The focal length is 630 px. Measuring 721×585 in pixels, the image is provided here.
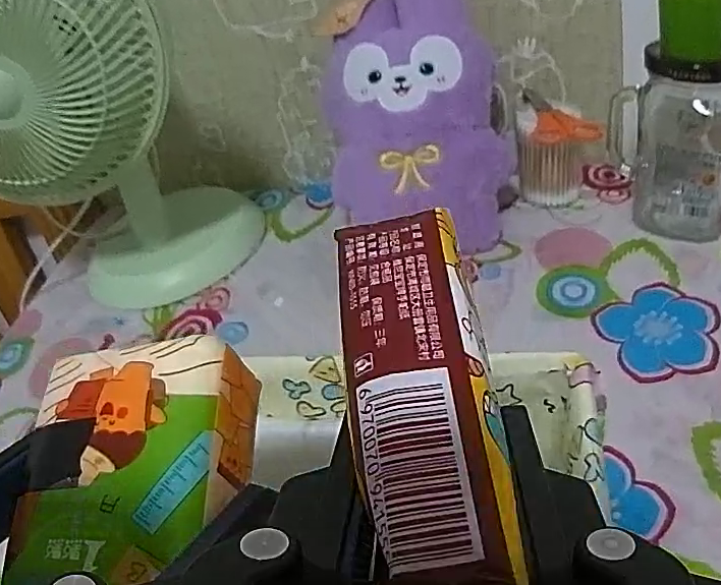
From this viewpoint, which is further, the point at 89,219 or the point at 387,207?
the point at 89,219

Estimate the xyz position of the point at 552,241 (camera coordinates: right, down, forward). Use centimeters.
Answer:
(14.6, -3.9, 46.3)

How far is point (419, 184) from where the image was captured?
1.470 ft

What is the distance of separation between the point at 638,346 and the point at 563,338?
4.8cm

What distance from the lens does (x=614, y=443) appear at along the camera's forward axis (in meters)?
0.308

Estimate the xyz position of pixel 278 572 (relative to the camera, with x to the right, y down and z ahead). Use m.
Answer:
(-0.011, 0.036, 0.075)

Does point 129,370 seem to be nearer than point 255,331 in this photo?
Yes

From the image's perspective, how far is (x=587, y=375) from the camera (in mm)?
223

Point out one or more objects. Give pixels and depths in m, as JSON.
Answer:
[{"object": "maroon tissue pack", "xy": [430, 415], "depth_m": 0.087}]

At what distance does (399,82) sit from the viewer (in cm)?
44.7

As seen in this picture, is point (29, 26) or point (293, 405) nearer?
point (293, 405)

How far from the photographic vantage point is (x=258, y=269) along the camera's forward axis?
516mm

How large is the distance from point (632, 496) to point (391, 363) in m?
0.242

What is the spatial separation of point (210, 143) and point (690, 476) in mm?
526

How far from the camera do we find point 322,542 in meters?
0.082

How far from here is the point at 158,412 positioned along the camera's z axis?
0.441 ft

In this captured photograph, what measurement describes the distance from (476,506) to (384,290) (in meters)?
0.041

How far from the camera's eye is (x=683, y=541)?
9.85 inches
